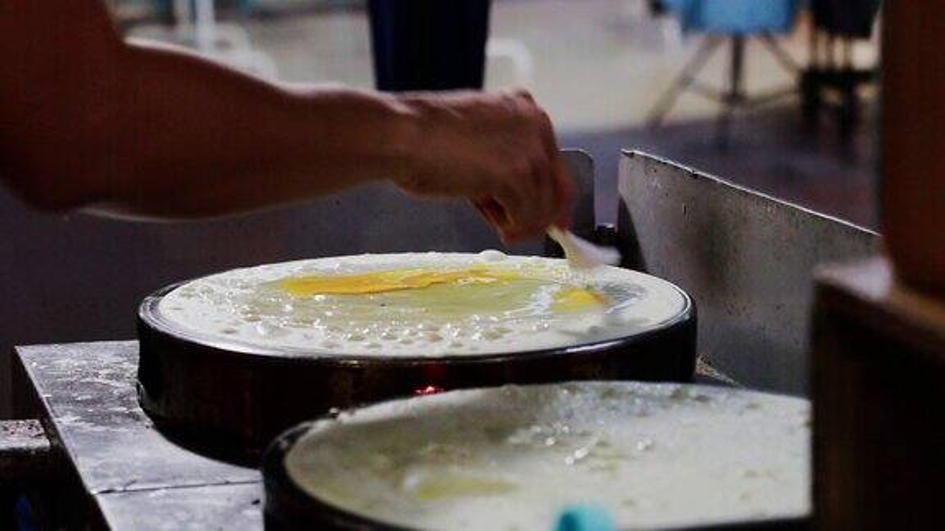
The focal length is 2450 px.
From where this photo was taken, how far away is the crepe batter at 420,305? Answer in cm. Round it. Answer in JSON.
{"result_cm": 184}
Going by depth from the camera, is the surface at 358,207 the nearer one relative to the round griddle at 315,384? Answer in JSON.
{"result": false}
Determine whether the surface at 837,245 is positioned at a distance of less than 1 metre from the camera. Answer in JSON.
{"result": false}
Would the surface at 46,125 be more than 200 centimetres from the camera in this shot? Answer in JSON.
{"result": false}
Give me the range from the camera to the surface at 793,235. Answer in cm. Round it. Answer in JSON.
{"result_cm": 183}
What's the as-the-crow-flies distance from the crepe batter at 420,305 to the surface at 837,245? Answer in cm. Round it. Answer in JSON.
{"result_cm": 31}
